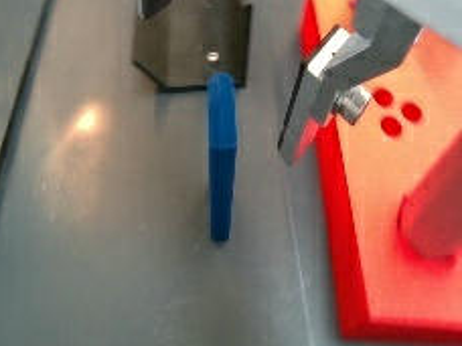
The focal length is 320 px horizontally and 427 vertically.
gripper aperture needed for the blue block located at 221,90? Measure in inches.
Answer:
approx. 0.6 in
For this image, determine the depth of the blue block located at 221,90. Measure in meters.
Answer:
approx. 0.181 m
